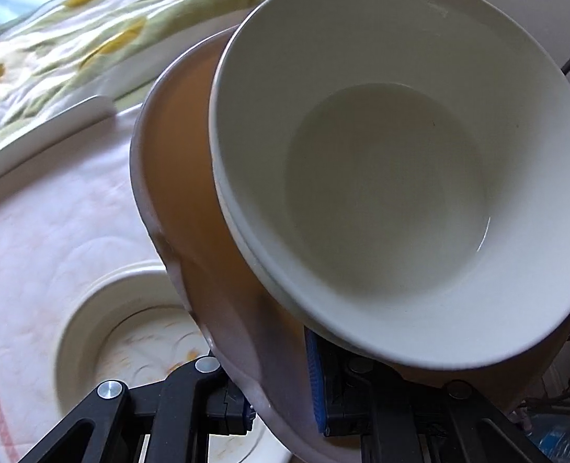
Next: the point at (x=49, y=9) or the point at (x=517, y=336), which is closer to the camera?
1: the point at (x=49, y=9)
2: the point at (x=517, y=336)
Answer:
2
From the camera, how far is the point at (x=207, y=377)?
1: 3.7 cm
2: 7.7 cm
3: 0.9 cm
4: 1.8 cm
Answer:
2
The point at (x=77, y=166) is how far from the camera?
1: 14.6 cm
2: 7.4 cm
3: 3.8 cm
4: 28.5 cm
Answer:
4
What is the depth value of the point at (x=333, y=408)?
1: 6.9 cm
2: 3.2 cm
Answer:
1
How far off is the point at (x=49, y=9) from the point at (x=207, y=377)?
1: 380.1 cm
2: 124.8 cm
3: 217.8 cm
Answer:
2
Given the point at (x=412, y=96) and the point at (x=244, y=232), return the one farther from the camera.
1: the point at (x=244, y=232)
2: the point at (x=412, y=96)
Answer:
2
